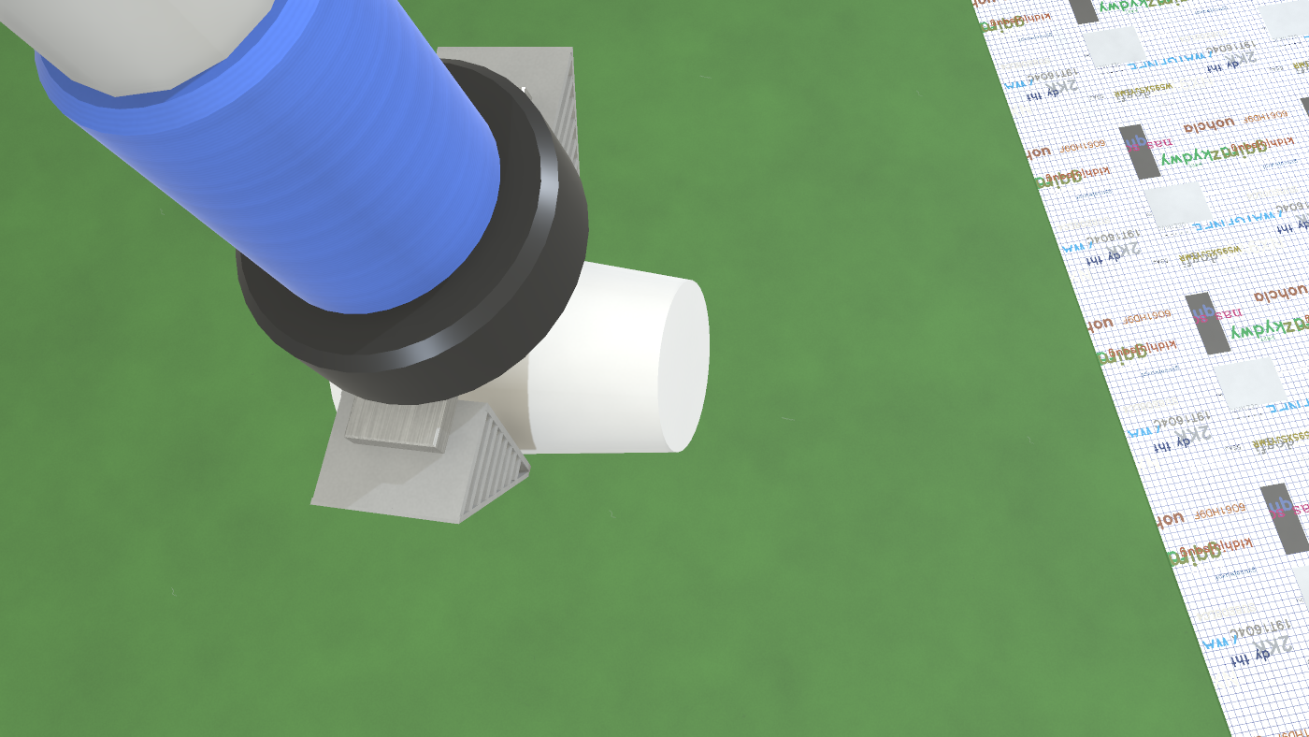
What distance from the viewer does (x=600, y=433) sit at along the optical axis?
1.095 ft

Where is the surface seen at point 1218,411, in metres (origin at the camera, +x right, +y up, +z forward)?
(0.687, -0.053, 1.516)

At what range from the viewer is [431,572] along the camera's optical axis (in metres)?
0.608

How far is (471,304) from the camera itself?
0.260 metres

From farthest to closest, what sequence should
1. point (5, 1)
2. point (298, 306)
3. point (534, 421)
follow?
1. point (534, 421)
2. point (298, 306)
3. point (5, 1)

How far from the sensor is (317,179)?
0.718 feet

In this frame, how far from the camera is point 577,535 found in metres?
0.615

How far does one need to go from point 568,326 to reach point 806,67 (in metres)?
0.444

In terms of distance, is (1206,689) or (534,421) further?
(1206,689)

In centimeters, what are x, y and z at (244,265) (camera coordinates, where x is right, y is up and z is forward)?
(-9.2, 2.3, 28.0)

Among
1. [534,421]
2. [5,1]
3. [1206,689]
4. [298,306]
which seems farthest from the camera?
[1206,689]

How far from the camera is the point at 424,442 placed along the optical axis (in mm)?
282

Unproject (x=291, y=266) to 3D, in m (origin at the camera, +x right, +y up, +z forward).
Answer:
(-0.071, 0.020, 0.243)

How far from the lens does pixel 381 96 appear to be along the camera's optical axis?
0.219 metres

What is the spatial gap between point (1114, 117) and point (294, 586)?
141.5cm

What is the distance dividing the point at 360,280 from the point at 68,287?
493mm

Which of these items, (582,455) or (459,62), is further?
(582,455)

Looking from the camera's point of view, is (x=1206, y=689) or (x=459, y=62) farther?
(x=1206, y=689)

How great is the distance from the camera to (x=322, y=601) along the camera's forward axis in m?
0.602

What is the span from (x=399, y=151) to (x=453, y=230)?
1.09 inches

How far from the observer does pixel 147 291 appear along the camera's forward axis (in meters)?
0.669

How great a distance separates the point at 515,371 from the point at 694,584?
0.983 ft
